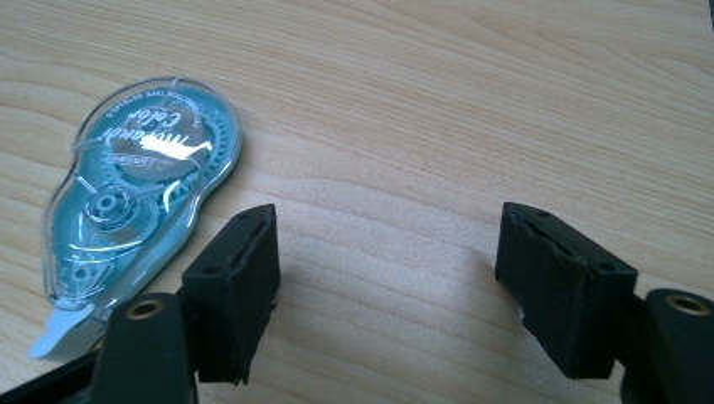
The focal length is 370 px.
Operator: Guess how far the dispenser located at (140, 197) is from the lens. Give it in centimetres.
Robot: 11.0 centimetres.
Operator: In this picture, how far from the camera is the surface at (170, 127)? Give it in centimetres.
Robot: 11.9 centimetres.
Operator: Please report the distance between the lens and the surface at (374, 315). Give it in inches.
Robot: 4.1 inches.
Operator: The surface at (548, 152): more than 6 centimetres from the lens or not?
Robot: Yes.
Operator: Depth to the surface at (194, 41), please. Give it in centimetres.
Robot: 16.2 centimetres.
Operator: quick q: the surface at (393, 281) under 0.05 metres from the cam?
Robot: No.
